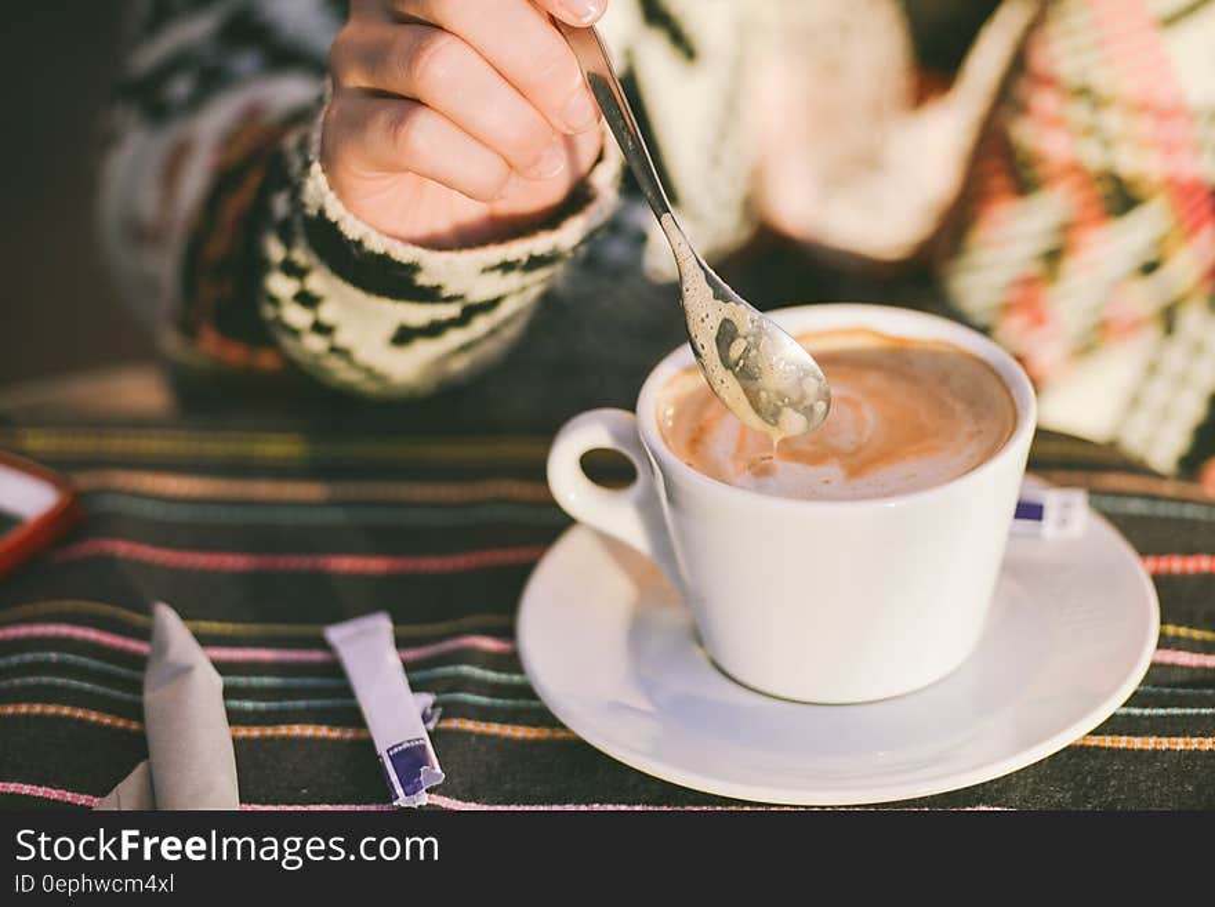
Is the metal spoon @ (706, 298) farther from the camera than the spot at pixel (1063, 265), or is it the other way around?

the spot at pixel (1063, 265)

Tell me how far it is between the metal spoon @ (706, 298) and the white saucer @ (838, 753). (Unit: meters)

0.116 m

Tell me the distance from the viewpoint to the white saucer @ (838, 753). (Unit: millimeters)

426 mm

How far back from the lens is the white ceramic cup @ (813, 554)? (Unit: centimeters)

42.0 cm

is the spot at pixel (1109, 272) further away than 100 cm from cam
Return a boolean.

false

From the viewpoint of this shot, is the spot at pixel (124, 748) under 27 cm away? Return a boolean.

false

